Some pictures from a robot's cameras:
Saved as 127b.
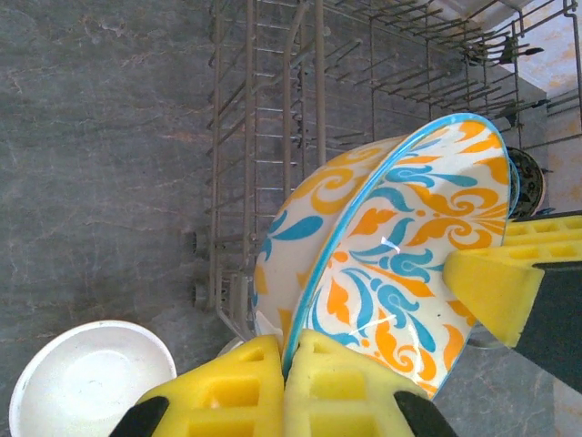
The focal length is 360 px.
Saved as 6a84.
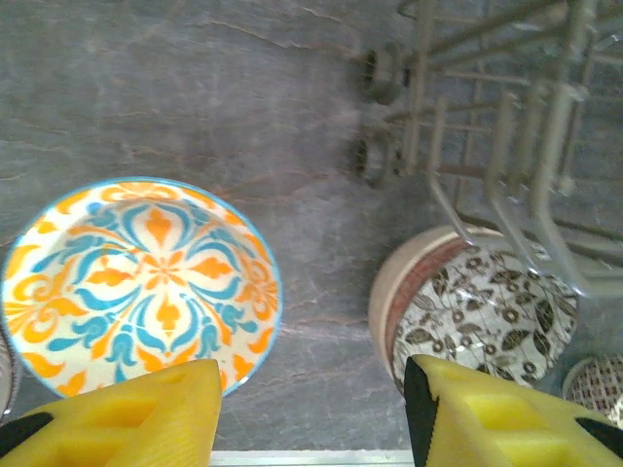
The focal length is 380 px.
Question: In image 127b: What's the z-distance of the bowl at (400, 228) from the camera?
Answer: 164 mm

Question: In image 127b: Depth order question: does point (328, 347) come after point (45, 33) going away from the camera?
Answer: no

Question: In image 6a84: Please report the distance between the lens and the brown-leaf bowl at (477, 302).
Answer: 260 mm

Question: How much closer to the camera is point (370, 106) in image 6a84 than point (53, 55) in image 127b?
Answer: 88 mm

